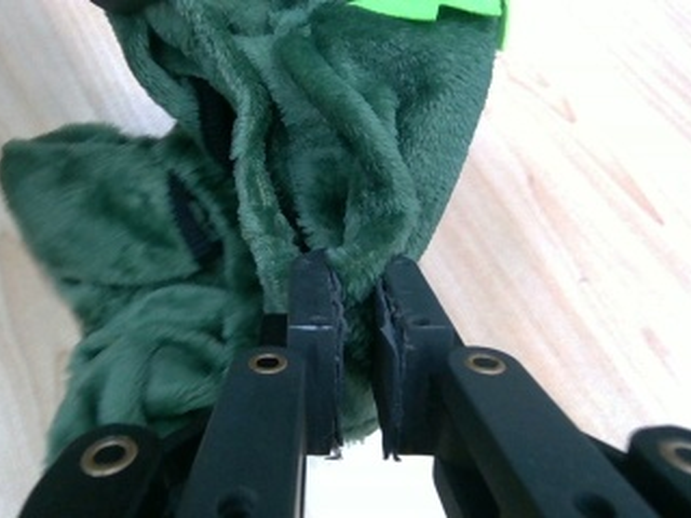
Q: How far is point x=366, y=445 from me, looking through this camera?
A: 181 mm
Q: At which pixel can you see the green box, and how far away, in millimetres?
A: green box not found
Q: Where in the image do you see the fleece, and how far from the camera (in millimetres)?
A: x=329, y=141, 114 mm
